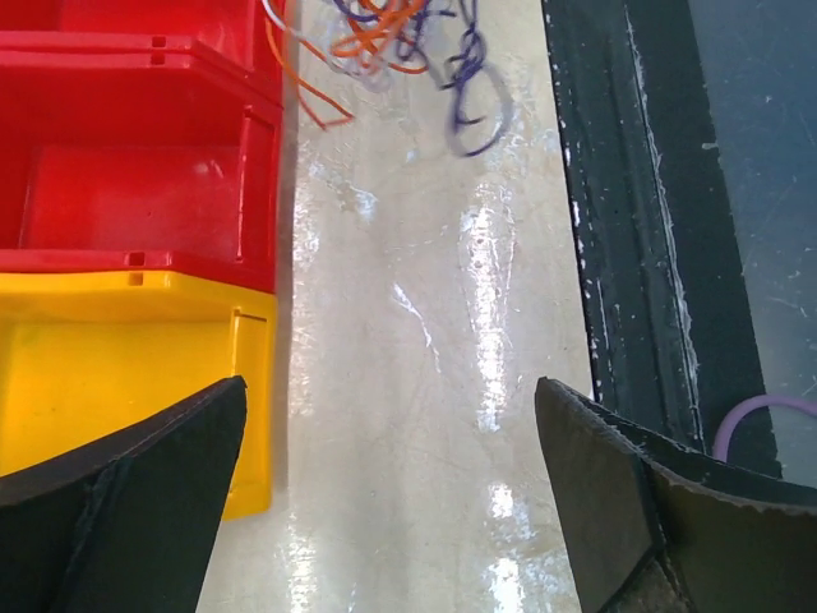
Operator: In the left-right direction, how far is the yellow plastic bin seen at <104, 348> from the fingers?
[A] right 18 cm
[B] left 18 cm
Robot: B
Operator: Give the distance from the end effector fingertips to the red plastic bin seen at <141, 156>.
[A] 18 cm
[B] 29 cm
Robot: B
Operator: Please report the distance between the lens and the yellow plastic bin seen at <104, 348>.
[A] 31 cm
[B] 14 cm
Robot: A
